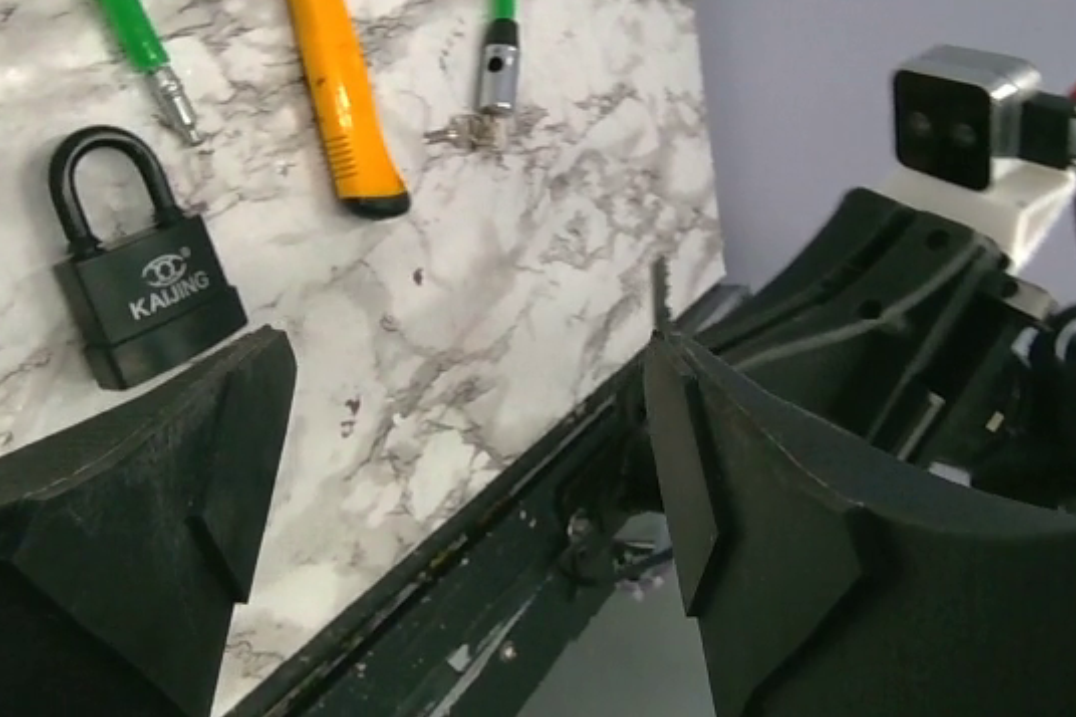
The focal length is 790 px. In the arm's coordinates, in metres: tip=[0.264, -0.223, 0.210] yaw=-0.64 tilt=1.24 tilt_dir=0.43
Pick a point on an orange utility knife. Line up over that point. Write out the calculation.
Orange utility knife: pixel (368, 183)
Spot straight below the gripper: (7, 345)
Offset right in the picture ~ 0.140 m
Offset up in the picture ~ 0.075 m
Picture right, in the arm's axes = (cos(yaw), sin(yaw)) = (cos(-0.64), sin(-0.64)) = (0.802, -0.597)
Picture up, in the arm's axes = (-sin(yaw), cos(yaw)) = (0.597, 0.802)
Move = offset right * picture right + offset up * picture up = 0.140 * (0.802, -0.597) + 0.075 * (0.597, 0.802) = (0.157, -0.023) m
Goal = tip + move = (0.264, -0.223) + (0.157, -0.023) = (0.421, -0.246) m
Distance to move = sqrt(0.157**2 + (-0.023)**2) = 0.159 m
Lined up already (within 0.02 m)? 0.159 >= 0.02, so no
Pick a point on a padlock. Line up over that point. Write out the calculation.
Padlock: pixel (155, 302)
Spot straight below the gripper: (7, 345)
Offset right in the picture ~ 0.037 m
Offset up in the picture ~ 0.016 m
Picture right, in the arm's axes = (cos(yaw), sin(yaw)) = (cos(-0.64), sin(-0.64)) = (0.802, -0.597)
Picture up, in the arm's axes = (-sin(yaw), cos(yaw)) = (0.597, 0.802)
Move = offset right * picture right + offset up * picture up = 0.037 * (0.802, -0.597) + 0.016 * (0.597, 0.802) = (0.039, -0.009) m
Goal = tip + move = (0.264, -0.223) + (0.039, -0.009) = (0.303, -0.232) m
Distance to move = sqrt(0.039**2 + (-0.009)**2) = 0.040 m
Lined up already (within 0.02 m)? 0.040 >= 0.02, so no
